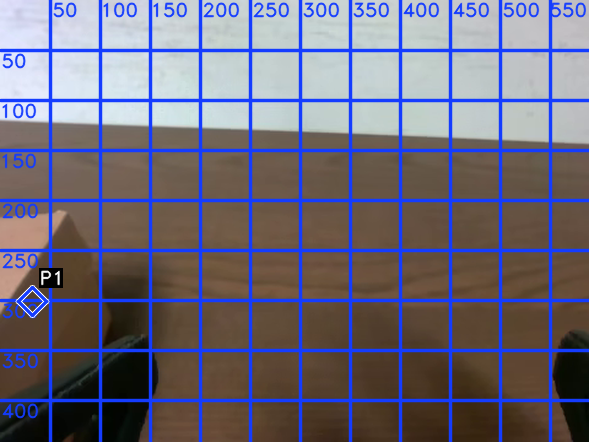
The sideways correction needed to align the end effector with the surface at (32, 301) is 163 millimeters to the left.
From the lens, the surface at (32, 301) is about 204 millimeters away.
